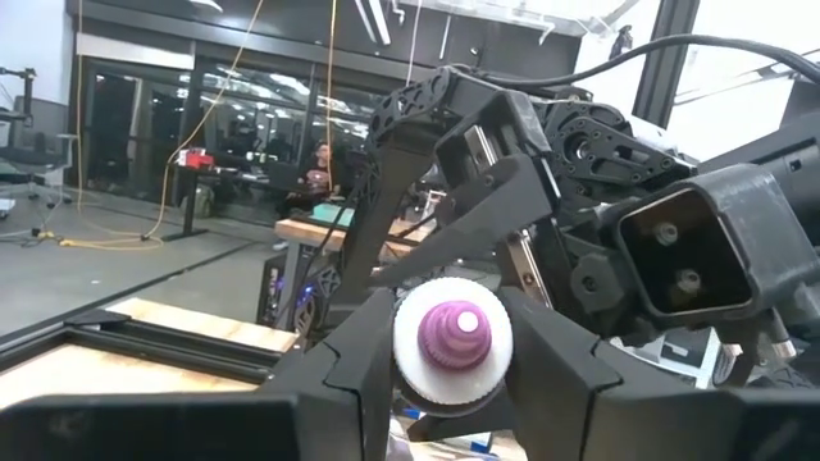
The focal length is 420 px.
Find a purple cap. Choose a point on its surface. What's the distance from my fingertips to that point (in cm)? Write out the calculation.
Where the fingertips would meet: at (451, 307), depth ~ 11.0 cm
Purple cap: at (454, 328), depth ~ 8.3 cm
Ahead = object depth - fingertip depth = 8.3 - 11.0 = -2.7 cm
Right of the fingertips ~ -0.2 cm
Down from the fingertips ~ 0.0 cm
Total distance = sqrt(ahead**2 + right**2 + down**2) = sqrt((-2.7)**2 + (-0.2)**2 + 0.0**2) = 2.7 cm
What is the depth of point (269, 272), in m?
2.538
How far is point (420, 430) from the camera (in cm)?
13.1
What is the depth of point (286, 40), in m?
4.425
